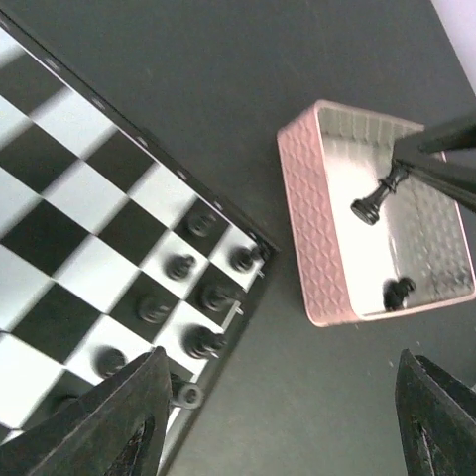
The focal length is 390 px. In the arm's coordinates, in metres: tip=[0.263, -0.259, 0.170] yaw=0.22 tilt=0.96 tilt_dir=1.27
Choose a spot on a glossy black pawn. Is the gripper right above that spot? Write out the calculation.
Glossy black pawn: at (109, 361)
Going straight down, the gripper lands at: (128, 376)
Error right in the image ≈ -0.012 m
Error up in the image ≈ 0.007 m
Image right, in the arm's axes = (cos(yaw), sin(yaw)) = (cos(0.22), sin(0.22)) = (0.976, 0.218)
Image up, in the arm's axes = (-sin(yaw), cos(yaw)) = (-0.218, 0.976)
Move = error right × image right + error up × image up = -0.012 × (0.976, 0.218) + 0.007 × (-0.218, 0.976) = (-0.013, 0.004) m
Target = tip + move = (0.263, -0.259) + (-0.013, 0.004) = (0.250, -0.255) m
Distance to move = √((-0.013)² + 0.004²) = 0.014 m
Lined up (within 0.02 m)? 0.014 < 0.02, so yes
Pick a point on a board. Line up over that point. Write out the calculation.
Board: at (80, 210)
Going straight down, the gripper lands at: (128, 376)
Error right in the image ≈ -0.038 m
Error up in the image ≈ 0.086 m
Image right, in the arm's axes = (cos(yaw), sin(yaw)) = (cos(0.22), sin(0.22)) = (0.976, 0.218)
Image up, in the arm's axes = (-sin(yaw), cos(yaw)) = (-0.218, 0.976)
Move = error right × image right + error up × image up = -0.038 × (0.976, 0.218) + 0.086 × (-0.218, 0.976) = (-0.056, 0.076) m
Target = tip + move = (0.263, -0.259) + (-0.056, 0.076) = (0.207, -0.183) m
Distance to move = √((-0.056)² + 0.076²) = 0.094 m
Lined up already (within 0.02 m)? 0.094 ≥ 0.02, so no
